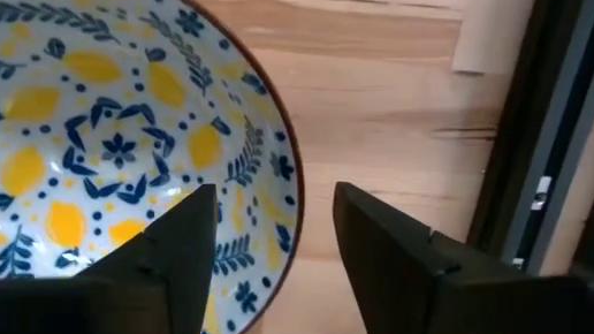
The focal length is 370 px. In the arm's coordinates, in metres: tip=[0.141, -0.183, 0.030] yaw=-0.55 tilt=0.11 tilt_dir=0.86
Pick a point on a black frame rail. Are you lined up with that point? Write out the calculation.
Black frame rail: pixel (531, 157)
Spot straight below the gripper: (268, 148)
Offset right in the image ≈ 0.105 m
Offset up in the image ≈ -0.001 m
Image right, in the arm's axes = (cos(yaw), sin(yaw)) = (cos(-0.55), sin(-0.55)) = (0.853, -0.523)
Image up, in the arm's axes = (-sin(yaw), cos(yaw)) = (0.523, 0.853)
Move = offset right × image right + offset up × image up = 0.105 × (0.853, -0.523) + (-0.001) × (0.523, 0.853) = (0.089, -0.056) m
New position = tip + move = (0.141, -0.183) + (0.089, -0.056) = (0.230, -0.239) m
Length of the move = √(0.089² + (-0.056)²) = 0.105 m
Lined up (within 0.02 m)? 0.105 ≥ 0.02, so no
